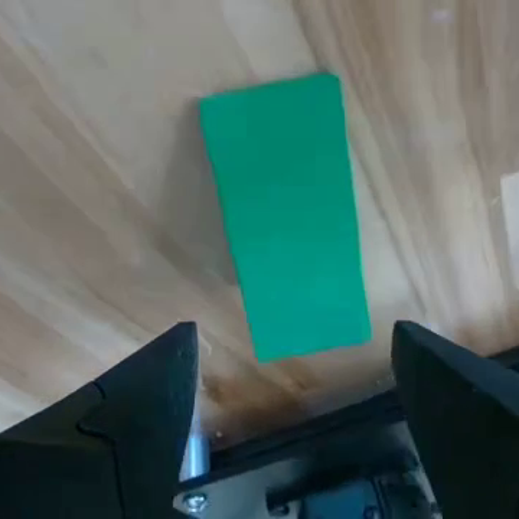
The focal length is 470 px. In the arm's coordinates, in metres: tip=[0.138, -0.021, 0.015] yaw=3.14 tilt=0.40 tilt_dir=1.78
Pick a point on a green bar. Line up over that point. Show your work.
Green bar: at (287, 216)
Where the gripper would land: (293, 304)
Gap right in the image ≈ -0.002 m
Gap up in the image ≈ 0.022 m
Image right, in the arm's axes = (cos(yaw), sin(yaw)) = (cos(3.14), sin(3.14)) = (-1.000, 0.002)
Image up, in the arm's axes = (-sin(yaw), cos(yaw)) = (-0.002, -1.000)
Move = gap right · image right + gap up · image up = -0.002 · (-1.000, 0.002) + 0.022 · (-0.002, -1.000) = (0.002, -0.022) m
Goal = tip + move = (0.138, -0.021) + (0.002, -0.022) = (0.140, -0.043) m
Length of the move = √(0.002² + (-0.022)²) = 0.022 m
Lined up already (within 0.02 m)? 0.022 ≥ 0.02, so no
